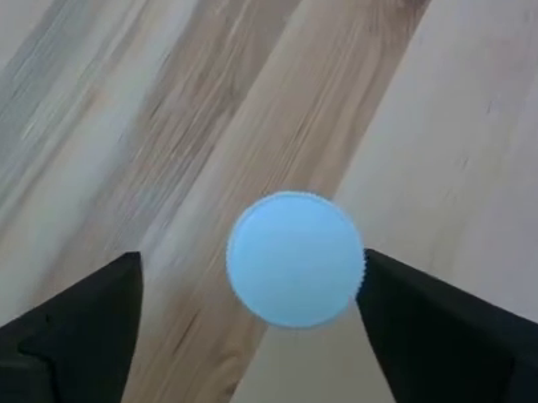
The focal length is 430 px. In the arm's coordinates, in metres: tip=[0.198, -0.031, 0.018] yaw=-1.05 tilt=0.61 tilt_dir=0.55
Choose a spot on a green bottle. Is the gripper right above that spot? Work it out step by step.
Green bottle: at (295, 261)
Spot straight below the gripper: (248, 270)
Error right in the picture ≈ 0.008 m
Error up in the picture ≈ -0.001 m
Picture right, in the arm's axes = (cos(yaw), sin(yaw)) = (cos(-1.05), sin(-1.05)) = (0.498, -0.867)
Picture up, in the arm's axes = (-sin(yaw), cos(yaw)) = (0.867, 0.498)
Move = error right × picture right + error up × picture up = 0.008 × (0.498, -0.867) + (-0.001) × (0.867, 0.498) = (0.003, -0.007) m
Goal = tip + move = (0.198, -0.031) + (0.003, -0.007) = (0.201, -0.038) m
Distance to move = √(0.003² + (-0.007)²) = 0.008 m
Lined up (within 0.02 m)? 0.008 < 0.02, so yes
